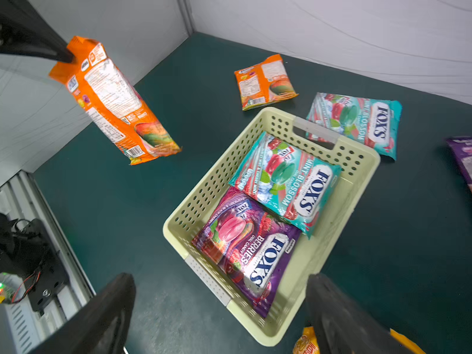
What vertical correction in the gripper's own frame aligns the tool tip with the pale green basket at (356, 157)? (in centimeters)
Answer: 4.0 down
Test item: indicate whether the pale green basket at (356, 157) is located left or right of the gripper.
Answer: right
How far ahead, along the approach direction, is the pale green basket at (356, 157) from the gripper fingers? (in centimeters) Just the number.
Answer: 24.9
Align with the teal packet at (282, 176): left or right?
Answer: right
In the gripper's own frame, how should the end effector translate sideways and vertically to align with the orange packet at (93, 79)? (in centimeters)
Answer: 16.4 to the left; 7.5 up
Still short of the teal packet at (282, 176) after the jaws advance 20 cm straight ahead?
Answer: Yes.
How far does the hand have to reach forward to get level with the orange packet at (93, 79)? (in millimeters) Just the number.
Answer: 221
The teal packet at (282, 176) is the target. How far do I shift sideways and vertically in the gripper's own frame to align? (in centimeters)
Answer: 11.6 to the right; 7.6 down
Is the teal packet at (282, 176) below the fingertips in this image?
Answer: No.
